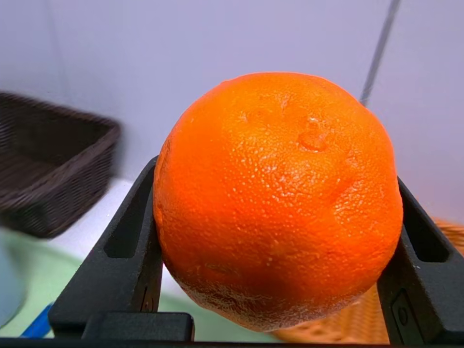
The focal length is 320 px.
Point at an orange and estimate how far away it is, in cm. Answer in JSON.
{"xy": [279, 198], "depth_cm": 6.9}
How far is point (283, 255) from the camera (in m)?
0.069
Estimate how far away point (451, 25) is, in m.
0.267
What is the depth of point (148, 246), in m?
0.087
